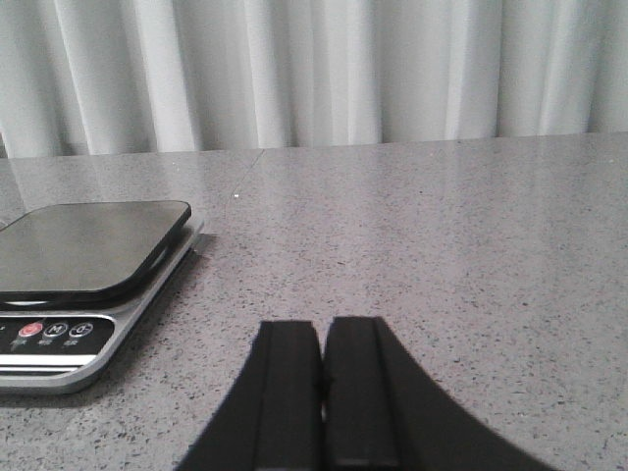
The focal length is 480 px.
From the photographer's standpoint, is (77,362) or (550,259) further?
(550,259)

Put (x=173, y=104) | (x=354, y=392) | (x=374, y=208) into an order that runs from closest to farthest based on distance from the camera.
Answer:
(x=354, y=392), (x=374, y=208), (x=173, y=104)

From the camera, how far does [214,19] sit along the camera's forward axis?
0.677m

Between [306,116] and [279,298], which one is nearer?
[279,298]

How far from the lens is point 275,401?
0.082m

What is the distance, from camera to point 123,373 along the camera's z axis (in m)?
0.261

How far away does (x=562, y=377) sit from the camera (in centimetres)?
23.8

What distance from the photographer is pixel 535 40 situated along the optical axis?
0.641 meters

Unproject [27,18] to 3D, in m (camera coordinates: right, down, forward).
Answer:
(-0.401, -0.292, 0.690)

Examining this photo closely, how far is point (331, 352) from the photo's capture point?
0.099m

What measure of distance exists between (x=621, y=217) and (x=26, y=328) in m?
0.439

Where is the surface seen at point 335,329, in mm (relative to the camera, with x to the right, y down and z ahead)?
(5, 24, 109)

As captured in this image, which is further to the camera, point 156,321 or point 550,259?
point 550,259

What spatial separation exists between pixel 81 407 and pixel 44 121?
625mm

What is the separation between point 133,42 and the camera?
69.8 cm

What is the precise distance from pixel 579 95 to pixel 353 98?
0.985ft

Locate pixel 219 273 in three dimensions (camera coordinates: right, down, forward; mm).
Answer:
(-68, 36, 359)

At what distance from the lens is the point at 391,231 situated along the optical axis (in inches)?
16.03

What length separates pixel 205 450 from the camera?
69mm

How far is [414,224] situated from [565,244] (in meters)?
0.115

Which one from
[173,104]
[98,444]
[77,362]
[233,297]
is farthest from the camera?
[173,104]

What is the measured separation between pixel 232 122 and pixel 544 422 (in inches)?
23.80

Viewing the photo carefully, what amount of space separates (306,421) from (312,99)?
2.193ft
